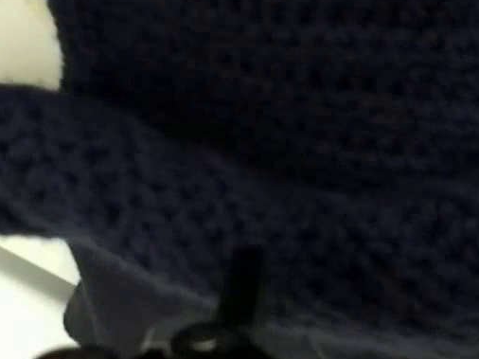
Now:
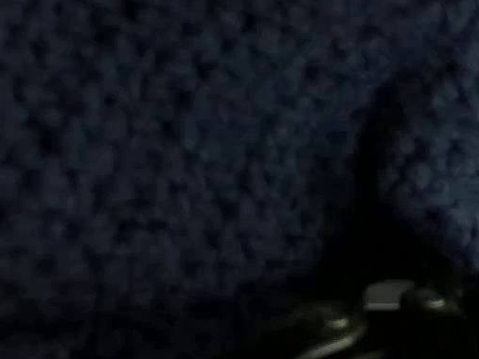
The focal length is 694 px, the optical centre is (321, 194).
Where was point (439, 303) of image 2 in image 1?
on the gripper
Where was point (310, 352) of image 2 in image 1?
on the gripper
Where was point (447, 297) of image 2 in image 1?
on the gripper
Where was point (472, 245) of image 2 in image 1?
on the gripper
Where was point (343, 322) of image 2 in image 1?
on the gripper
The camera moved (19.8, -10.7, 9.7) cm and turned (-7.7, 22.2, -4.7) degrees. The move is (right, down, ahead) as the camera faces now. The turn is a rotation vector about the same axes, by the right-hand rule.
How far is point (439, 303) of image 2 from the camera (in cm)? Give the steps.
Match in image 1: it moves with the camera, so can't triangulate
Depth ~ 12.5 cm
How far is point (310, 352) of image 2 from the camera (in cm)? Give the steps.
Match in image 1: it moves with the camera, so can't triangulate
Depth ~ 11.0 cm
